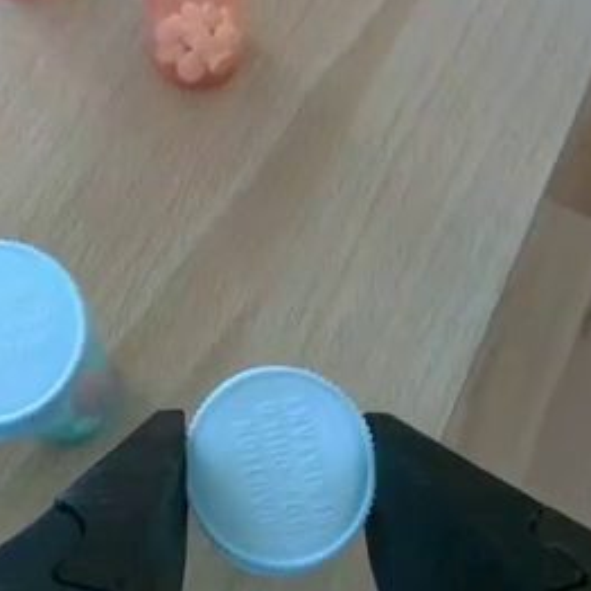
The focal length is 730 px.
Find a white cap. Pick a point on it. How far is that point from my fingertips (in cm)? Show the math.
Where the fingertips would meet: at (287, 450), depth ≈ 11.0 cm
White cap: at (283, 447), depth ≈ 9.5 cm
Ahead = object depth − fingertip depth = 9.5 − 11.0 = -1.5 cm
Right of the fingertips ≈ -0.2 cm
Down from the fingertips ≈ -0.3 cm
Straight-line distance = √(ahead² + right² + down²) = √((-1.5)² + (-0.2)² + (-0.3)²) = 1.5 cm
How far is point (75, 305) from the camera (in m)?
0.108
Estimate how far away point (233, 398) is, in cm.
9.8
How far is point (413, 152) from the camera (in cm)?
17.1
